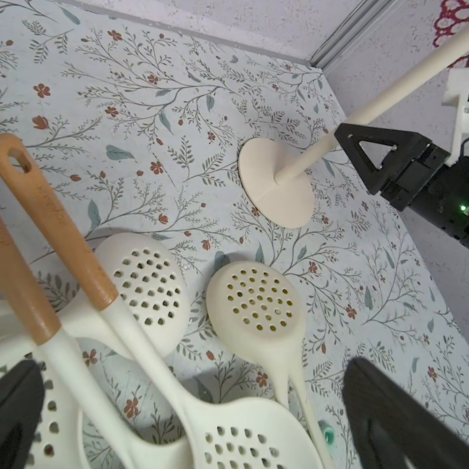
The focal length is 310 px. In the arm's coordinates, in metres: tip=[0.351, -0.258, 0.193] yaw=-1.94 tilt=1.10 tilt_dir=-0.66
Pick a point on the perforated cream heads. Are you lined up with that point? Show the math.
Perforated cream heads: at (253, 304)
Where the gripper would land if it went straight down: (98, 391)
Gap right in the image: about 0.137 m
Gap up in the image: about 0.068 m
Image right, in the arm's axes = (cos(yaw), sin(yaw)) = (cos(-1.94), sin(-1.94)) = (-0.361, -0.933)
Image up, in the arm's axes = (-sin(yaw), cos(yaw)) = (0.933, -0.361)
Move = gap right * image right + gap up * image up = 0.137 * (-0.361, -0.933) + 0.068 * (0.933, -0.361) = (0.014, -0.152) m
Goal = tip + move = (0.351, -0.258) + (0.014, -0.152) = (0.365, -0.410) m
Length of the move = sqrt(0.014^2 + (-0.152)^2) = 0.153 m
Lined up (within 0.02 m)? 0.153 >= 0.02, so no
